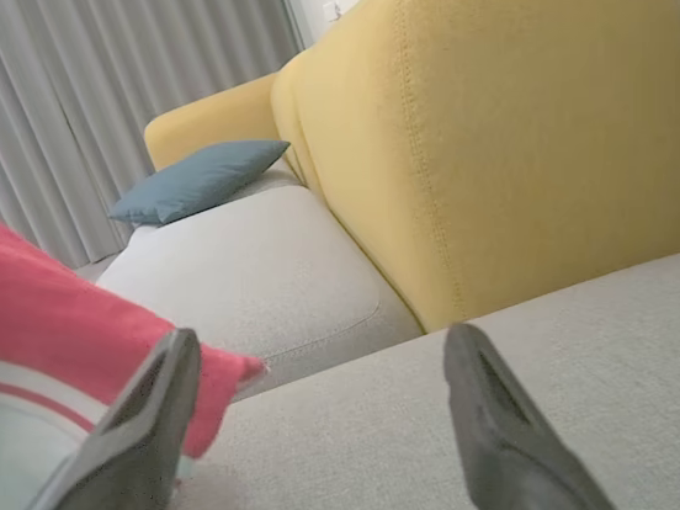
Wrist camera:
In camera coordinates, the point at (437, 32) has a depth of 21.9 inches.
Measured from the camera, the point at (109, 161) is 144.0 inches away.
Seen from the camera, the point at (239, 296) lies further off than the point at (442, 21) by about 9.1 inches.
Comparing how far the point at (509, 335) and the point at (117, 194) are from the camera, the nearer is the point at (509, 335).
The photo places the point at (524, 141) at a depth of 22.6 inches.
The estimated distance from the point at (239, 296) to the point at (437, 32) is 15.9 inches.
A straight line from the point at (524, 141) to the point at (442, 21) would be 5.1 inches long.
